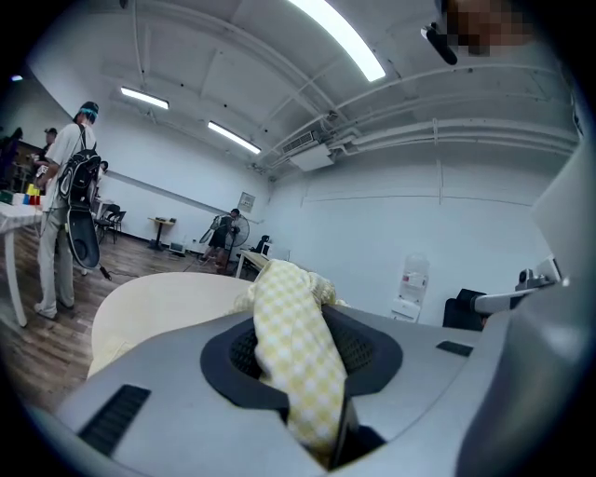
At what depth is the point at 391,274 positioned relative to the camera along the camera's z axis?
1749 mm

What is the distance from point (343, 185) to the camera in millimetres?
2930

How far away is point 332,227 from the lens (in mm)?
2837

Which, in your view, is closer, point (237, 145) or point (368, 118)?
point (368, 118)

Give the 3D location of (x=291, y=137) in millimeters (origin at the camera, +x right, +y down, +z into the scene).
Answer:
(-162, -2668, 3318)

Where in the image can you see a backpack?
(68, 186)

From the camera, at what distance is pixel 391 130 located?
156.5 centimetres

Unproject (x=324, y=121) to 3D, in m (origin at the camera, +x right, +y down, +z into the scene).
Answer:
(0.560, -2.450, 2.477)

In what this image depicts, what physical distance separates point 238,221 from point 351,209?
119.61 inches

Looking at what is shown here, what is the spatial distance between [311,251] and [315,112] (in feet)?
9.641

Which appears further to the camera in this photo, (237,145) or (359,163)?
(237,145)

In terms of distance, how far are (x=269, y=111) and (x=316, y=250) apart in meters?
3.485

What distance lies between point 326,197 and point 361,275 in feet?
6.319

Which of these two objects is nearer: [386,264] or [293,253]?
[386,264]

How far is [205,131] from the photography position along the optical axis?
11.052 ft

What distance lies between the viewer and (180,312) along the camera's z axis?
0.435 meters

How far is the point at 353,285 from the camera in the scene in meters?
2.150

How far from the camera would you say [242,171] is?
4.935m
